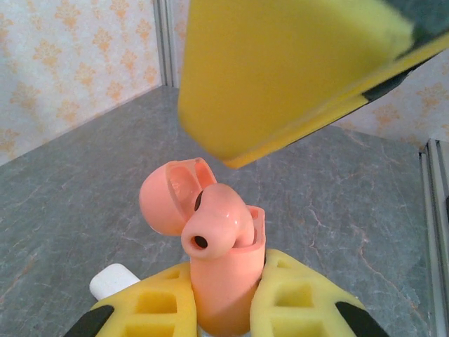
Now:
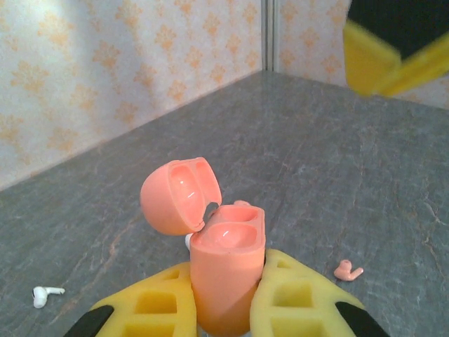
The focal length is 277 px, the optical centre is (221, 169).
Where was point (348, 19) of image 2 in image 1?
moved
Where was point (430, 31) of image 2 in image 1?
moved
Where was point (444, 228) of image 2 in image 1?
[324, 230]
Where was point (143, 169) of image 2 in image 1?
[31, 207]
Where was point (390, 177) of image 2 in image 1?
[282, 188]
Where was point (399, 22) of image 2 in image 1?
moved
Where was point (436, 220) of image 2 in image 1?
[318, 224]
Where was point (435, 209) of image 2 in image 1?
[317, 214]
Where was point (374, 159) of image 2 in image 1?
[269, 172]
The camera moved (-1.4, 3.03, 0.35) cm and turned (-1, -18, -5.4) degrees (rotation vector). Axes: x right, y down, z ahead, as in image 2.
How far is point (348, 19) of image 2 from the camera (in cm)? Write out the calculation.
Same point in image 1: it moved, so can't triangulate
Depth by eye ≈ 13.2 cm
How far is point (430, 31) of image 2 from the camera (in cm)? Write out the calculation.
Same point in image 1: it moved, so can't triangulate
Depth by eye ≈ 10.9 cm
